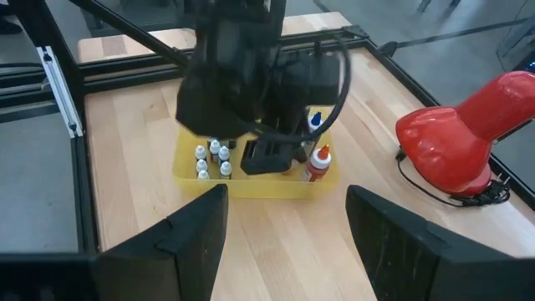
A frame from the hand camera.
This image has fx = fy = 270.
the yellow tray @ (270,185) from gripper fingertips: 12 inches
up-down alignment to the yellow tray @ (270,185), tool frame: down by 6 inches
